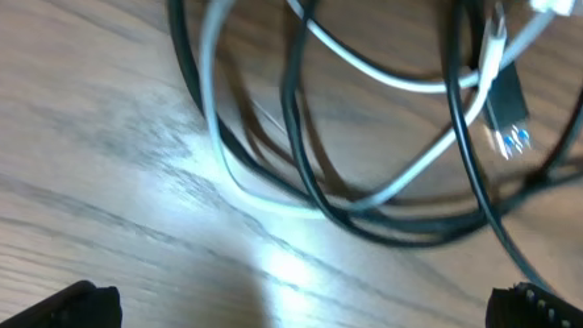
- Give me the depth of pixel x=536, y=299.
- 3 inches
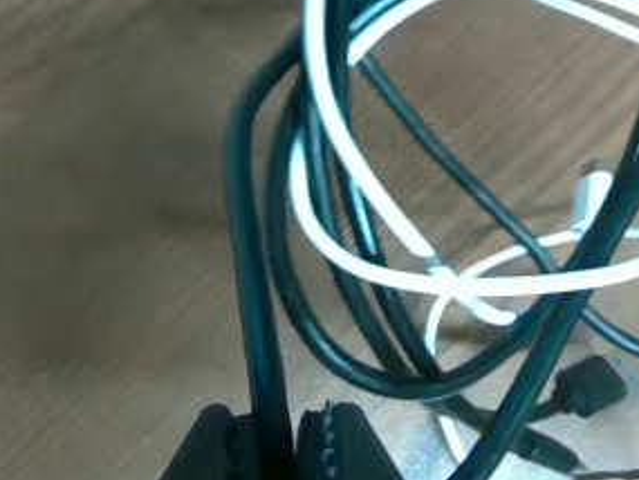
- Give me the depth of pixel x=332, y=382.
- 10 inches
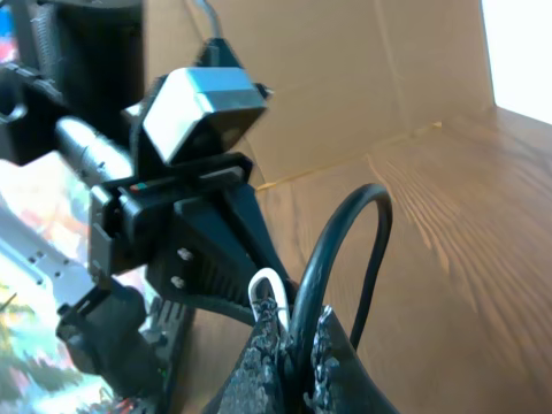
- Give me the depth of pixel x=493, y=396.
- 13 inches
